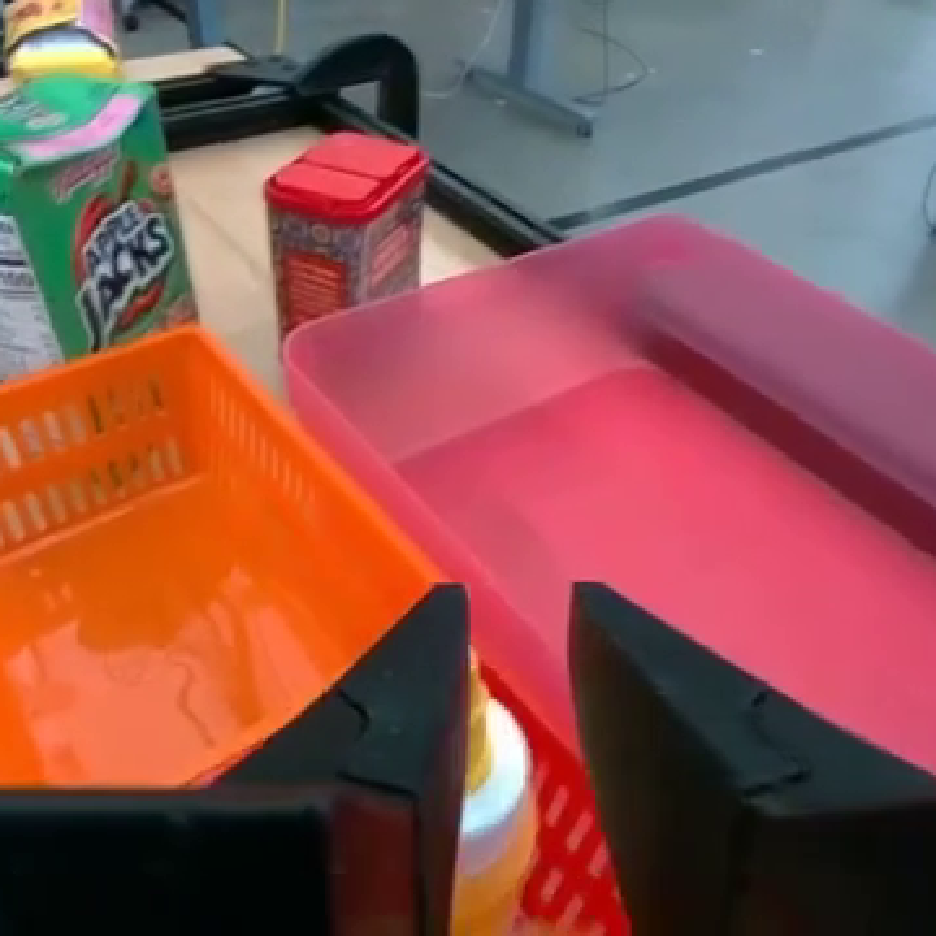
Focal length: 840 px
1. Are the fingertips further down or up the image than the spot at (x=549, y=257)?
Down.
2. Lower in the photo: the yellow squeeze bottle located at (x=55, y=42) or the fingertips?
The fingertips.
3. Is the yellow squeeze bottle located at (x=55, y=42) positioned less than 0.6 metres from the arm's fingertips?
Yes.
